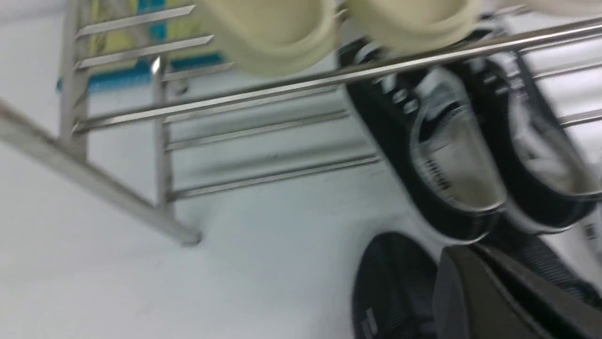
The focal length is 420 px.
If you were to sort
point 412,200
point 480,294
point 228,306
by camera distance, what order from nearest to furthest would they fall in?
point 480,294
point 412,200
point 228,306

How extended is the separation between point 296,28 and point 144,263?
0.328m

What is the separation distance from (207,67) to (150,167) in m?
0.145

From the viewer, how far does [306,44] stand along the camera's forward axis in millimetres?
266

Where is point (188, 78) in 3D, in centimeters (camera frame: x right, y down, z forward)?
(-15.3, -12.9, 56.8)

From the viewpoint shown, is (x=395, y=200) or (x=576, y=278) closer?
(x=576, y=278)

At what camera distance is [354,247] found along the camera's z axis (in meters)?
0.461

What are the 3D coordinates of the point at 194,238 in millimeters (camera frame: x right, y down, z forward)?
(-120, 71, 471)

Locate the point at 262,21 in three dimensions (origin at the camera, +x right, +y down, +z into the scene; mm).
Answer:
(-27, -103, 288)

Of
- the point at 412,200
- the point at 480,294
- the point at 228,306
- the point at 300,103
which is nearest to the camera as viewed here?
the point at 480,294

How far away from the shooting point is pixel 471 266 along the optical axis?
103 millimetres

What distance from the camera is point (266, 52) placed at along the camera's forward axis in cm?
27.0

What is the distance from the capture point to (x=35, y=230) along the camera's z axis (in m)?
0.512

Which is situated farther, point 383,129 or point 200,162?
point 200,162

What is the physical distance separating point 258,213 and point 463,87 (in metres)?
0.258

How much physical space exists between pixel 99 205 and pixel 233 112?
197mm

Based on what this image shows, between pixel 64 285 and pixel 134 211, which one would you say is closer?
pixel 134 211

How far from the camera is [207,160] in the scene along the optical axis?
525 millimetres

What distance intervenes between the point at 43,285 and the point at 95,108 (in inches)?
9.22

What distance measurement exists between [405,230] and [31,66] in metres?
0.573

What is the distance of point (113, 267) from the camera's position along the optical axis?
0.482 meters

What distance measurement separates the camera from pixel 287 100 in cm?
54.6

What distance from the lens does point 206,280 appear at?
0.464 m
